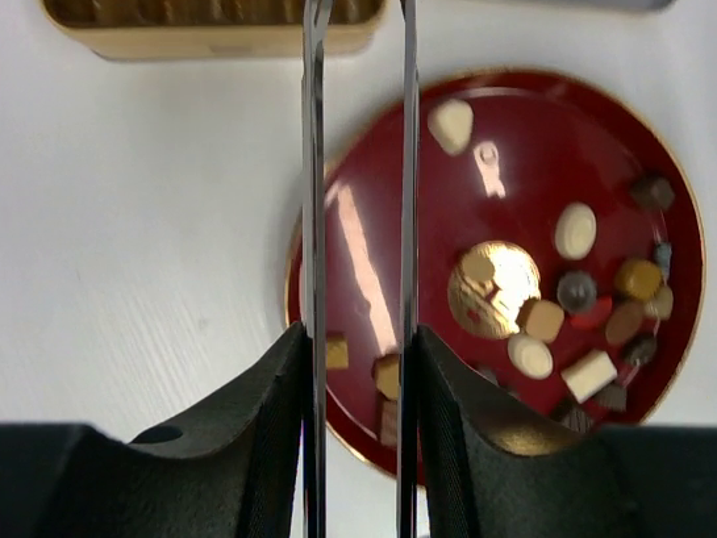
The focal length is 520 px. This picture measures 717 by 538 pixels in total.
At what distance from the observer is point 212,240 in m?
0.35

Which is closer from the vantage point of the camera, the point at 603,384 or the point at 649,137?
the point at 649,137

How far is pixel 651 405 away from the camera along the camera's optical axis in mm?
379

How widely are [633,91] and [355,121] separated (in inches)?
7.95

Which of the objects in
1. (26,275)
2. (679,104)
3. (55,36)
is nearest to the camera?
(55,36)

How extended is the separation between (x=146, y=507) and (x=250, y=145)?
318mm

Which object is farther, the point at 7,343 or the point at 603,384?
the point at 603,384

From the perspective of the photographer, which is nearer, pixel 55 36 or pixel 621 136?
pixel 55 36

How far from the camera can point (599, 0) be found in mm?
350

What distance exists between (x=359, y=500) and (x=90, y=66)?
352mm

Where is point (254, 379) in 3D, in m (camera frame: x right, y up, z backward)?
(-0.020, -0.021, -0.100)

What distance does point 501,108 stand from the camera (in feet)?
1.15

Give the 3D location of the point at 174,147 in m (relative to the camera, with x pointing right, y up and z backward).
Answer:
(-0.118, 0.078, -0.334)

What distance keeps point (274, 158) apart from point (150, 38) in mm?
99

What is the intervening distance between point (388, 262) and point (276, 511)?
0.28 meters

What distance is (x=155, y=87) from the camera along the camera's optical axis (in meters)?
0.33

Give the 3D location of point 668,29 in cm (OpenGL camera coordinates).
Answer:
(22.1, 17.0, -35.9)

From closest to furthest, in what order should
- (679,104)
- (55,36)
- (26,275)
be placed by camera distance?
(55,36), (26,275), (679,104)

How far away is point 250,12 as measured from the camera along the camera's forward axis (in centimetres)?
31.9

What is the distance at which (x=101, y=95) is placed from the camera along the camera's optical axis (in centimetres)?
32.4

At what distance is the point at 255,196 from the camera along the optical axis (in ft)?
1.13

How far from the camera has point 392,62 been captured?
34.1 cm

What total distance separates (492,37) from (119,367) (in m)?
0.34
